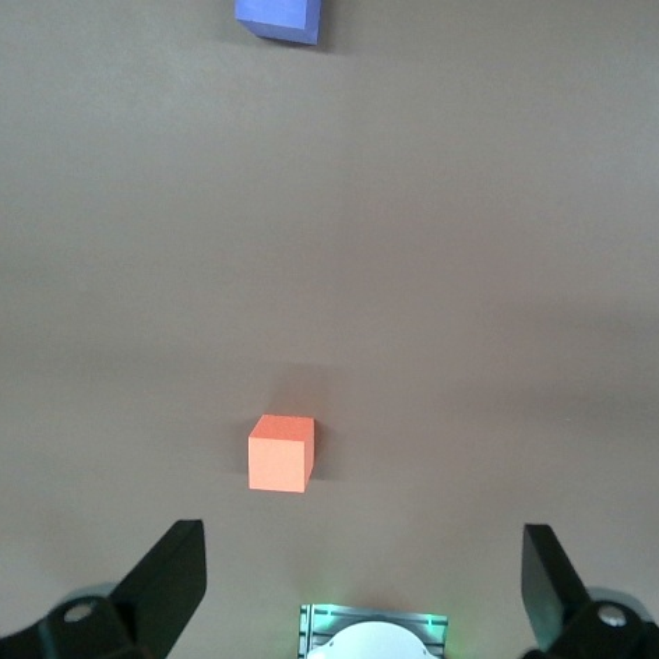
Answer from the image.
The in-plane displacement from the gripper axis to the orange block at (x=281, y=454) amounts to 11.8 centimeters left and 11.5 centimeters down.
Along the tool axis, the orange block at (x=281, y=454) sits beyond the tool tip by 40.9 centimeters.
